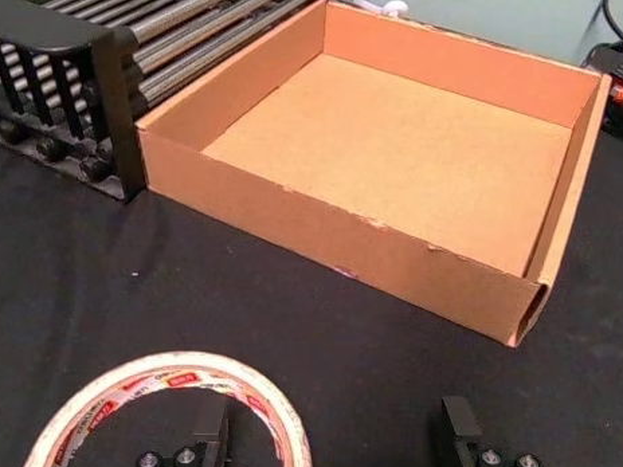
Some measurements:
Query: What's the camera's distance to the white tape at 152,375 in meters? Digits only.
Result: 0.195
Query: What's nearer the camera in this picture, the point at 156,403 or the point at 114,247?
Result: point at 156,403
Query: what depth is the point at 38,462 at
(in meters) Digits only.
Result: 0.166
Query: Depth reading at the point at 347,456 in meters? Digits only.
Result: 0.182
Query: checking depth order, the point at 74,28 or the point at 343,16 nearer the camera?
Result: point at 74,28
